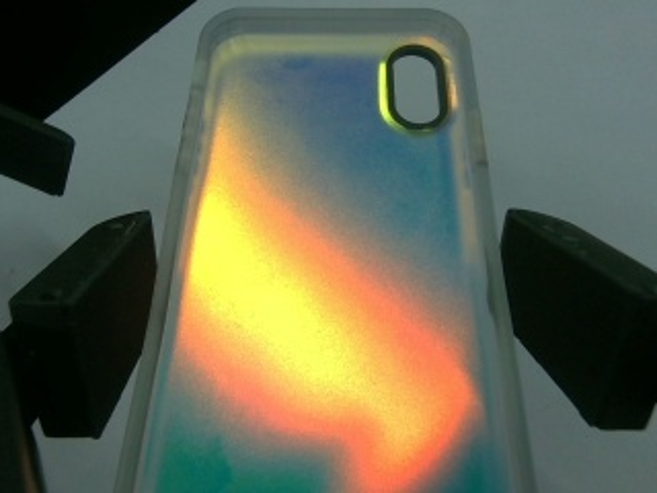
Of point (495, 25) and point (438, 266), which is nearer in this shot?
point (438, 266)

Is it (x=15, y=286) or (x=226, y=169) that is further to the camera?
(x=15, y=286)

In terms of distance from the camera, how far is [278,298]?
0.083 m

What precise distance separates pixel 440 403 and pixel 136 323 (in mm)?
56

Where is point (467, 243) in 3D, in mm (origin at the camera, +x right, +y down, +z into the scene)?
(27, -1, 89)

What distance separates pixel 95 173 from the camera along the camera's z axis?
313 millimetres

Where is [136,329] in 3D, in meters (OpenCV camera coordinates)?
(-0.036, 0.016, 0.081)

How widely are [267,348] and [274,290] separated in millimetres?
11

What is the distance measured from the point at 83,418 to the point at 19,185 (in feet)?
1.105

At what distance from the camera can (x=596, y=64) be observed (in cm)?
24.7

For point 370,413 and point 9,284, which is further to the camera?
point 9,284

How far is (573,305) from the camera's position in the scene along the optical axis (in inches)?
3.30

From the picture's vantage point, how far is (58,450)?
0.616 ft

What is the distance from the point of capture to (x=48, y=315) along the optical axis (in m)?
0.061

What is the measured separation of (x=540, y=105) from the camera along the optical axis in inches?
9.42

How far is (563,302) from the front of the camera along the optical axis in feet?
0.282

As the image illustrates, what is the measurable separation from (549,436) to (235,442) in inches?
4.64

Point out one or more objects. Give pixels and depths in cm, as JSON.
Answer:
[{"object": "case", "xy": [323, 288], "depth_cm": 8.4}]
